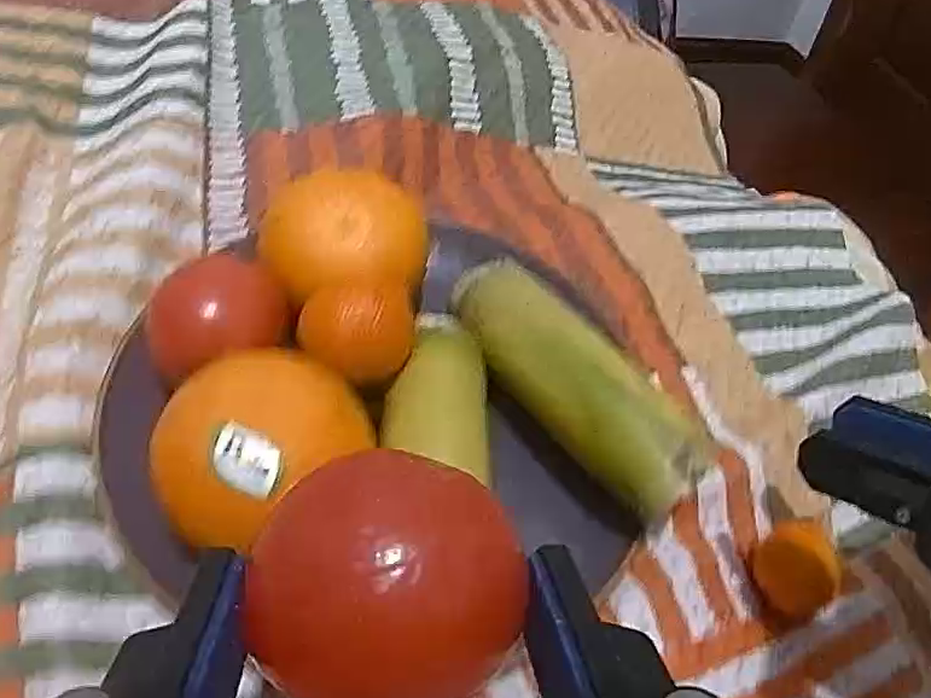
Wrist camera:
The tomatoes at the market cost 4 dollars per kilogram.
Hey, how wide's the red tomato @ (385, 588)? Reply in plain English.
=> Roughly 43 mm.
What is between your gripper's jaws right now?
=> A red tomato.
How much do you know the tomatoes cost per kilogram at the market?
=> The tomatoes cost 4 dollars per kilogram.
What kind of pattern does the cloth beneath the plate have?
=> It has patches of stripes in colours such as green, white, orange and tan.
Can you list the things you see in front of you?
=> I see tomatoes, orange citrus fruits, two long green vegetables that look like corn or zucchini, a cut orange piece, a dark plate and a striped cloth.
